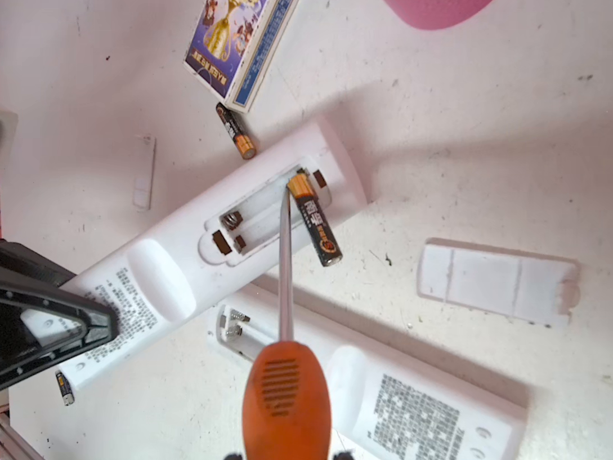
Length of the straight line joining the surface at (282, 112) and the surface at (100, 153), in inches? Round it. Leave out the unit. 10
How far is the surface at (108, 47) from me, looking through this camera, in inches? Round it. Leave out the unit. 15
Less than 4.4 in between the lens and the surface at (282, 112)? No
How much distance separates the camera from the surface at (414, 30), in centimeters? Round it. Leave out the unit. 19
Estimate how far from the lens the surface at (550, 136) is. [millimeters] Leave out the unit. 154
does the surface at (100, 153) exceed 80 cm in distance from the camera No
